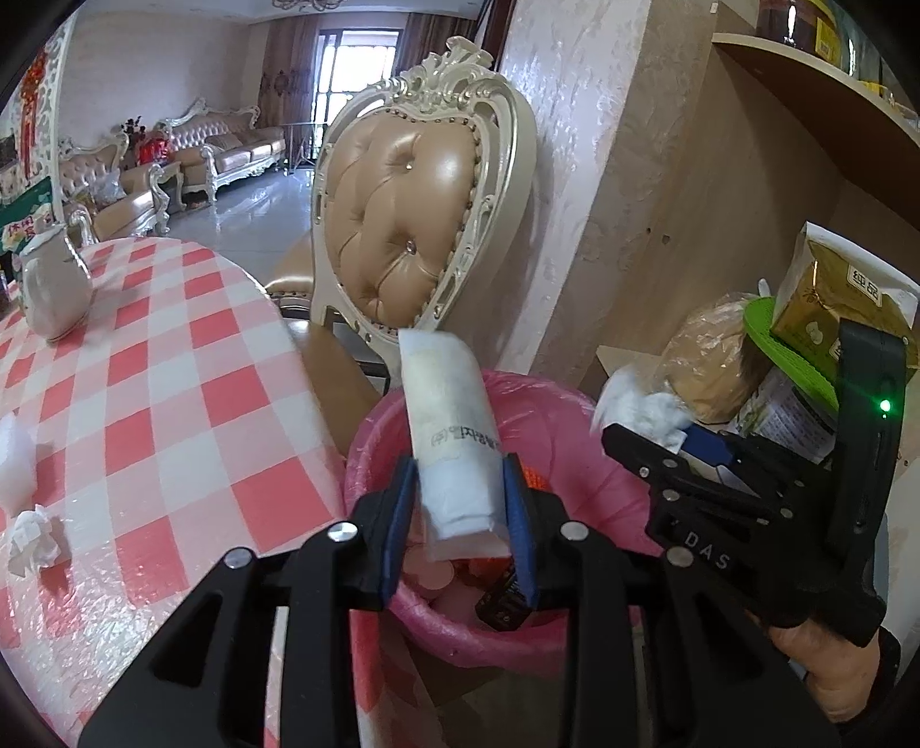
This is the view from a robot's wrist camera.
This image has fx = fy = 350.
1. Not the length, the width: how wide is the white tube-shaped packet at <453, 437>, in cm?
That'd be about 3.1 cm.
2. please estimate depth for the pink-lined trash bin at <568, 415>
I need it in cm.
32.0 cm from the camera.
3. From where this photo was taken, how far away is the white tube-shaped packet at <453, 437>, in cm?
Approximately 11.8 cm.
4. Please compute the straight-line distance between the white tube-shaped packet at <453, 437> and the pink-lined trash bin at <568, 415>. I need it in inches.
Somewhere around 9.0 in.
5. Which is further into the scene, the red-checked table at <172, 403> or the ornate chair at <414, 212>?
The ornate chair, it's more distant.
